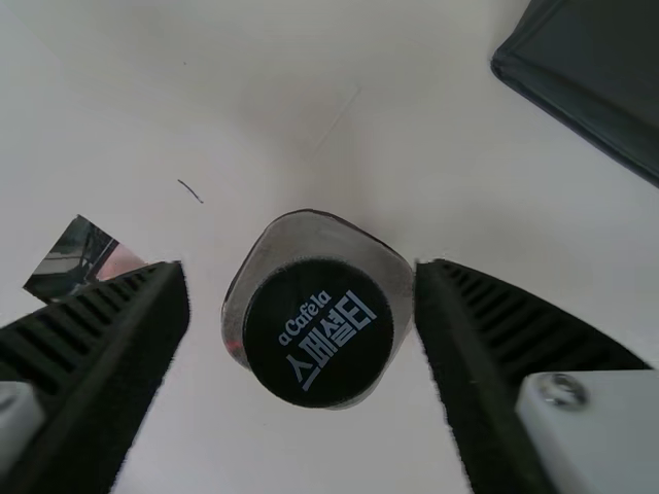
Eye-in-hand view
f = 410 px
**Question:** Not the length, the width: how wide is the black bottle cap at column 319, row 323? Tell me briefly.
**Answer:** Probably around 0.038 meters.

